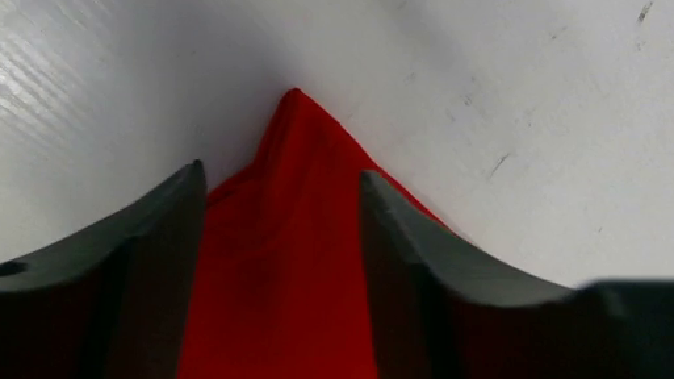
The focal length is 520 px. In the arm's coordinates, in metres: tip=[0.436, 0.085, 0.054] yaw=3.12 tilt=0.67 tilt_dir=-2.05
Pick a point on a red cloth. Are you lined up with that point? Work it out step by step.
Red cloth: pixel (279, 354)
Going straight down, the gripper lands at: (250, 136)
Error right in the image ≈ 0.010 m
Error up in the image ≈ -0.100 m
Image right, in the arm's axes = (cos(yaw), sin(yaw)) = (cos(3.12), sin(3.12)) = (-1.000, 0.022)
Image up, in the arm's axes = (-sin(yaw), cos(yaw)) = (-0.022, -1.000)
Move = error right × image right + error up × image up = 0.010 × (-1.000, 0.022) + (-0.100) × (-0.022, -1.000) = (-0.008, 0.100) m
Goal = tip + move = (0.436, 0.085) + (-0.008, 0.100) = (0.428, 0.185) m
Length of the move = √((-0.008)² + 0.100²) = 0.100 m
Lined up (within 0.02 m)? 0.100 ≥ 0.02, so no
